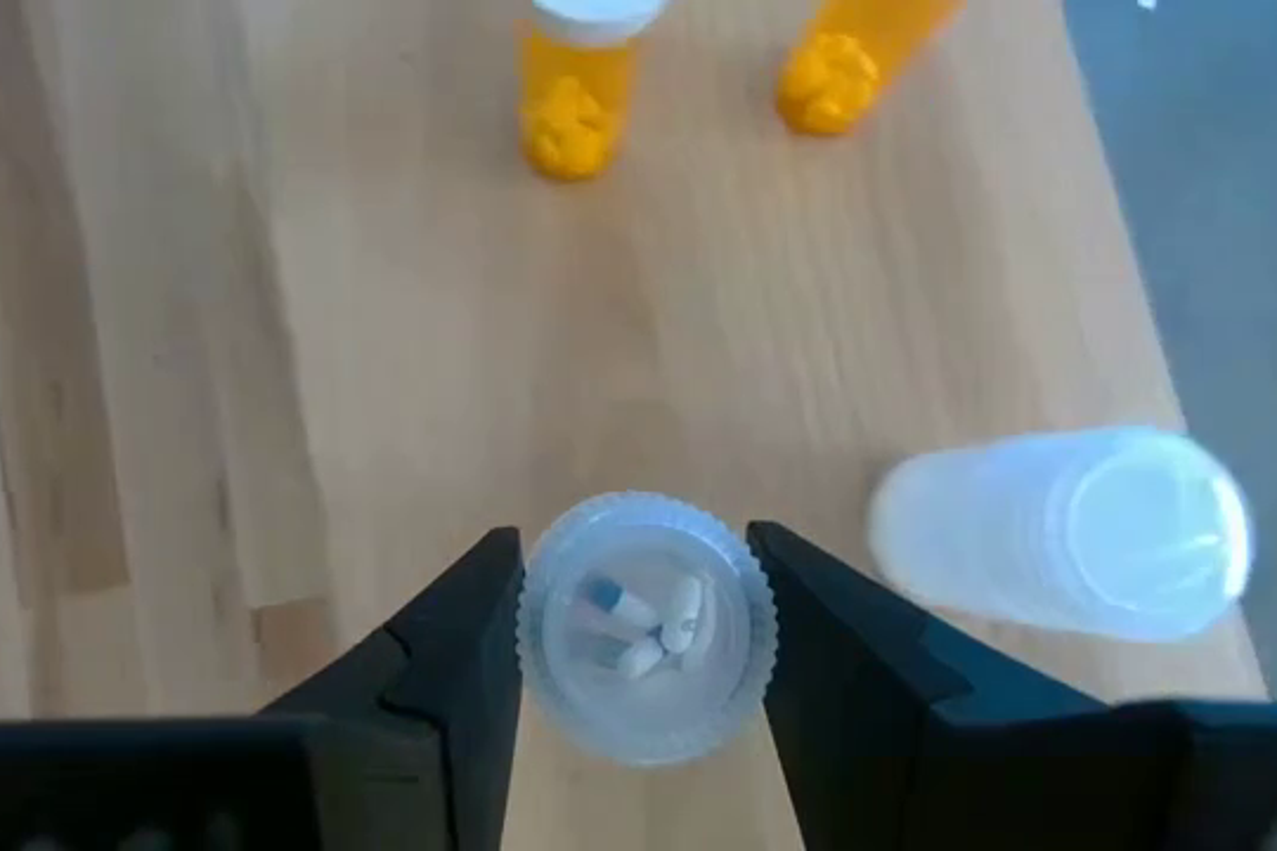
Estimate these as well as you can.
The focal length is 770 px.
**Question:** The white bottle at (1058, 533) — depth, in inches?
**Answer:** 4.3 inches

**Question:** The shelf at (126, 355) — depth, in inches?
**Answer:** 12.3 inches

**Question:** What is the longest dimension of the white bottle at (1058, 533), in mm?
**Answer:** 67 millimetres

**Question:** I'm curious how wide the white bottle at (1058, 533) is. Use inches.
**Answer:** 1.2 inches

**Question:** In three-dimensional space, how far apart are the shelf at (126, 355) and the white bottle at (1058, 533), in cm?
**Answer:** 32.8 centimetres

